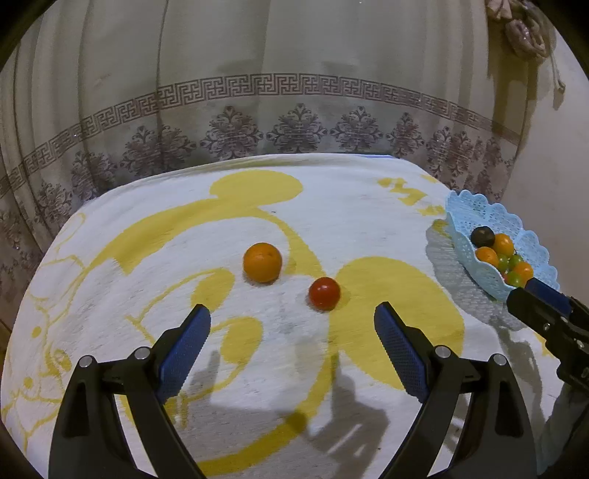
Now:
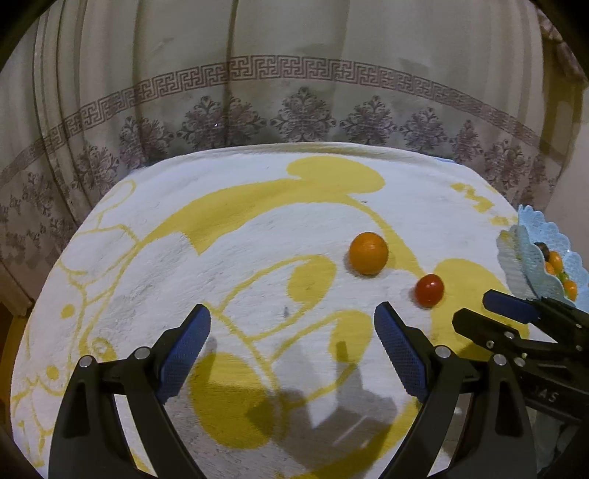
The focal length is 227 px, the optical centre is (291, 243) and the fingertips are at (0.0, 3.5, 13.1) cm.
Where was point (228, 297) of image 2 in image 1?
[145, 310]
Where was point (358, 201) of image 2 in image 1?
[267, 212]
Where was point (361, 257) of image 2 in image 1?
[250, 267]
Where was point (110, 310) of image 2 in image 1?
[65, 326]
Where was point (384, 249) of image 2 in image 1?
[274, 257]
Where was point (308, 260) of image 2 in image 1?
[211, 273]
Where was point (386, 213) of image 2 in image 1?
[295, 220]
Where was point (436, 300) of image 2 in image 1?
[331, 302]
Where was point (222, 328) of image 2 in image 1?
[140, 335]
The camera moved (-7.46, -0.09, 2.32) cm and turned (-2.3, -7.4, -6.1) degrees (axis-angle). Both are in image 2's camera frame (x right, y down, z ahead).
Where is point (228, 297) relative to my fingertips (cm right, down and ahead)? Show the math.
In image 1: (145, 310)
Lens distortion: too large to triangulate
Estimated depth ≈ 18.3 cm
Right of the camera ≈ -5.4 cm
Down from the camera ≈ 4.6 cm
Offset = (right, down, depth) - fingertips = (-5.4, 4.6, 18.3) - (0.0, 3.5, 13.1) = (-5.4, 1.1, 5.2) cm
Between the fingers? no
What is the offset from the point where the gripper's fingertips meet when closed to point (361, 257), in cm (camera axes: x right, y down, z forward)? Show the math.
In image 1: (250, 267)
Lens distortion: small
Without the rotation = (250, 267) rotated by (2.3, 7.4, 6.1) degrees = (278, 255)
Disparity in x = 278 - 361 = -83 px
Pixels from centre = 278 - 291 = -13 px
Depth = (focal length * move right - pixels from centre * move ahead) / disparity = (227 * (-7.46) - (-13) * 2.32) / (-83) = (-1693.42 - (-30.16)) / (-83) = -1663.26 / (-83) = 20.0 cm
Right of the camera = (x - centre x) * depth / focal length = (361 - 291) * 20.0 / 227 = 6.2 cm
Down from the camera = (y - centre y) * depth / focal length = (257 - 243) * 20.0 / 227 = 1.2 cm
Offset = (right, down, depth) - fingertips = (6.2, 1.2, 20.0) - (0.0, 3.5, 13.1) = (6.2, -2.3, 6.9) cm
Between the fingers? no
